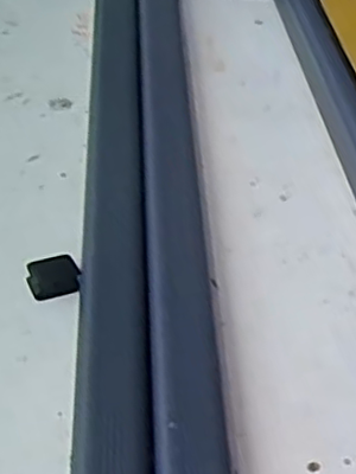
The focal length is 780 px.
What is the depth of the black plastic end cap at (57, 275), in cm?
35.3
